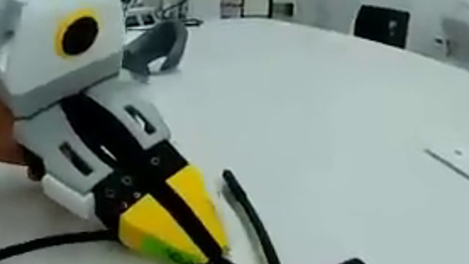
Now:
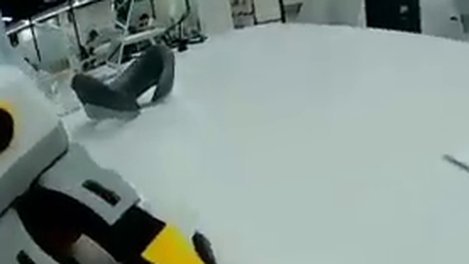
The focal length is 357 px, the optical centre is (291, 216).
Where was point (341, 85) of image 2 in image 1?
[336, 83]
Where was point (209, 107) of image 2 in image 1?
[215, 83]
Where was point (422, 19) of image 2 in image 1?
[408, 37]
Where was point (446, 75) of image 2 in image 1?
[429, 89]
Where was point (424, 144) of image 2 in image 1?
[409, 139]
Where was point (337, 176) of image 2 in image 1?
[338, 151]
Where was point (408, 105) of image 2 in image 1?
[396, 108]
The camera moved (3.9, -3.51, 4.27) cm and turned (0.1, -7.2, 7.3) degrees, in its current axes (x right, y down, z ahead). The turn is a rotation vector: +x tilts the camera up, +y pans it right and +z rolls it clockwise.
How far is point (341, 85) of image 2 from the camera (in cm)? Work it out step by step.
Same point in image 1: (336, 83)
Lens distortion: too large to triangulate
Depth ~ 48.3 cm
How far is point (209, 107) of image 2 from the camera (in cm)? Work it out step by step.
Same point in image 1: (215, 83)
Lens distortion: too large to triangulate
Depth ~ 46.1 cm
